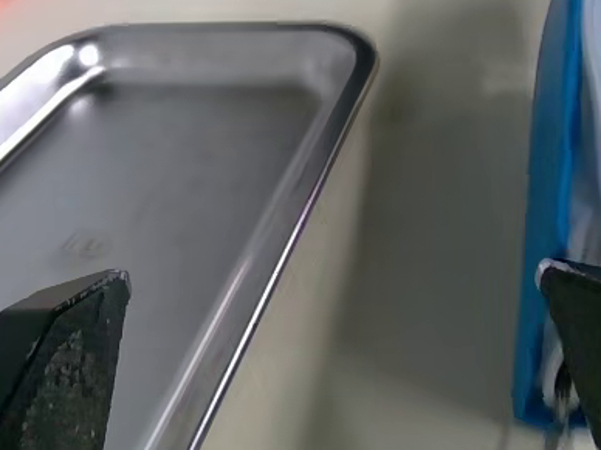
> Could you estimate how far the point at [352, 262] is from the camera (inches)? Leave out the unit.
8.7
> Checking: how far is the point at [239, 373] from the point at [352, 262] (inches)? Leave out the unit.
2.2
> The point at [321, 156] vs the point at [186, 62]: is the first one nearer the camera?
yes
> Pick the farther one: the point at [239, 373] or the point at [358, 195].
point at [358, 195]
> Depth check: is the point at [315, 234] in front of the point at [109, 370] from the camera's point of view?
no
